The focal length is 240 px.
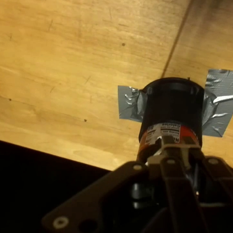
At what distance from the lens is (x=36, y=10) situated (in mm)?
289

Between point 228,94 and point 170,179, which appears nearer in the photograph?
point 170,179

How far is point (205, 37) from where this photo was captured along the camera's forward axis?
258 millimetres

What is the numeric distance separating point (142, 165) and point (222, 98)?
0.775ft

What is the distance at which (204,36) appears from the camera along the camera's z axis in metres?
0.257

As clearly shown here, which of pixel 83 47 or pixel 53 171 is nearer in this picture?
pixel 83 47

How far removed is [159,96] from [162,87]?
0.014 meters

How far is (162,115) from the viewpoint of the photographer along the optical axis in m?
0.284

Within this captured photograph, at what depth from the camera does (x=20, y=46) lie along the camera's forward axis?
0.338m

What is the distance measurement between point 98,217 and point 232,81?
0.864 ft

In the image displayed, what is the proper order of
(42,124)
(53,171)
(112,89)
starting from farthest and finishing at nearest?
(53,171) → (42,124) → (112,89)

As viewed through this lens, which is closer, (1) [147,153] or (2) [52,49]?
(1) [147,153]

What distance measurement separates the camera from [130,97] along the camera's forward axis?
35.4 centimetres

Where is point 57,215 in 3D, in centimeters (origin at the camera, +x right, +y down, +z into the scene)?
(-2.1, 3.6, 8.9)

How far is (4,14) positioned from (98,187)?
285mm

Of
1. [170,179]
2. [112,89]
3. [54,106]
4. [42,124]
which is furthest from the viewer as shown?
[42,124]

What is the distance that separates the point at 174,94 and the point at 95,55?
114 mm

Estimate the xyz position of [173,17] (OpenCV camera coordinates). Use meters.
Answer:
(0.061, -0.106, 0.251)

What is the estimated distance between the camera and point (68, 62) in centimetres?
33.7

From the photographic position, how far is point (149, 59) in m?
0.298

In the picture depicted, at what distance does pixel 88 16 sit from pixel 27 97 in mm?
202

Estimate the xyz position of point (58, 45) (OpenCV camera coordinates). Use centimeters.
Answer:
(-7.5, -9.3, 31.9)

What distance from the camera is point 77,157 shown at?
53.0cm
